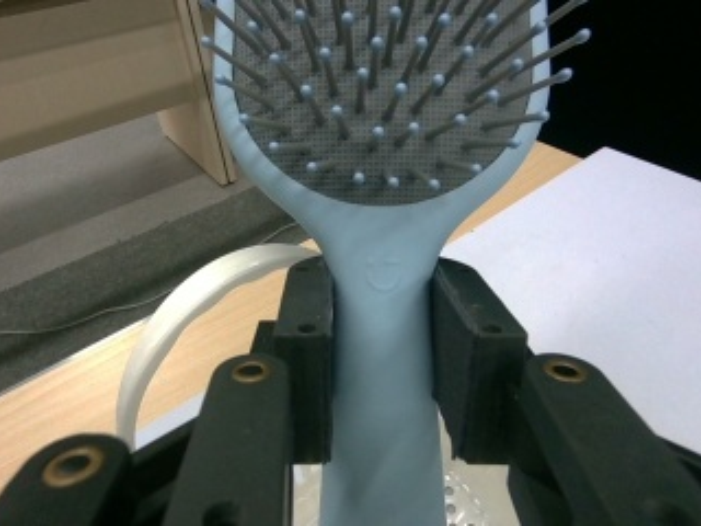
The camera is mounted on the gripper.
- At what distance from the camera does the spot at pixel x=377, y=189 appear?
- 9 cm
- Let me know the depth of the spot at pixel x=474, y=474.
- 24 cm
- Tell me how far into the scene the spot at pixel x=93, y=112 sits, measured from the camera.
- 133 cm
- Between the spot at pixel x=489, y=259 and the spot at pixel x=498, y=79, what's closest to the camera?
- The spot at pixel x=498, y=79
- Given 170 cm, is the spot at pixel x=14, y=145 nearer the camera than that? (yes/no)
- Yes
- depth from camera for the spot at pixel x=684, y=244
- 37 cm
